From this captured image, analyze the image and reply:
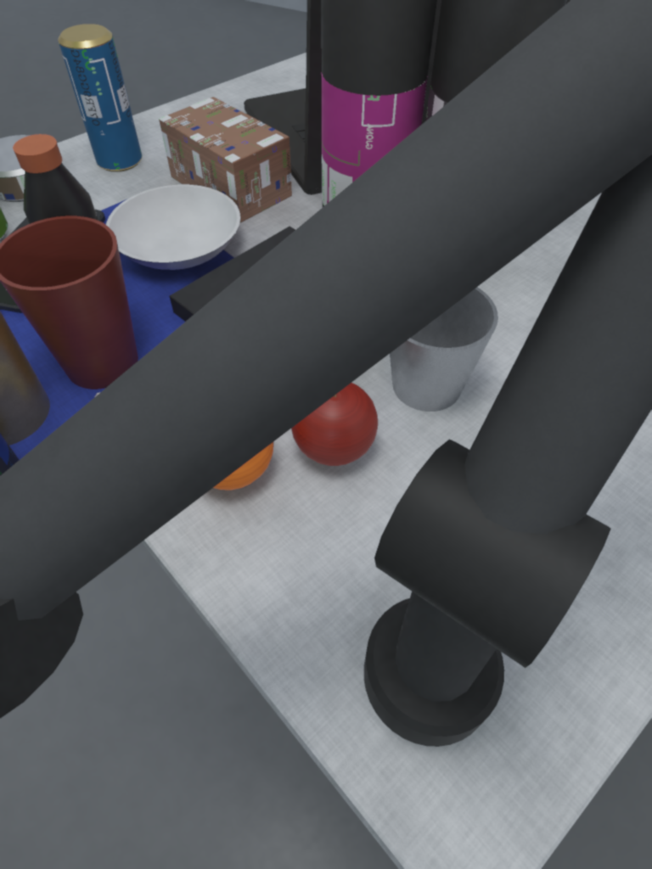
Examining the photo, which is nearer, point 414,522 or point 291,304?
point 291,304

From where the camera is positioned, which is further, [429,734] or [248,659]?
[248,659]

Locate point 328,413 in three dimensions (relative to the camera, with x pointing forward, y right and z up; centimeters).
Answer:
(40.8, 0.2, 1.4)

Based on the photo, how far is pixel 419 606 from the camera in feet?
0.830

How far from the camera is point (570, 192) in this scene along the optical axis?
153mm

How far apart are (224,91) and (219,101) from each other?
0.635 ft

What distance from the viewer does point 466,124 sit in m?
0.149

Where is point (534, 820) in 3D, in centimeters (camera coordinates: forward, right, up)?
(31.5, 10.9, -20.1)

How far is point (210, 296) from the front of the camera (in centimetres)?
53.1

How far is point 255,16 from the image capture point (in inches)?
132.80

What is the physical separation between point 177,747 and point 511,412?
118.0 centimetres

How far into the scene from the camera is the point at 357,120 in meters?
0.493

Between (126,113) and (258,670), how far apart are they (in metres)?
0.600

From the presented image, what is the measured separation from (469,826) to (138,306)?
0.470m

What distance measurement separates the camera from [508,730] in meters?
0.341

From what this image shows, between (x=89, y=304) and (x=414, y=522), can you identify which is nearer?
(x=414, y=522)

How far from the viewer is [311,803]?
1.095 m

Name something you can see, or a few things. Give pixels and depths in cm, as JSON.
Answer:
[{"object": "can", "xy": [101, 96], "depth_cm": 62.9}, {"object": "cup", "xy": [79, 307], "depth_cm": 41.7}]
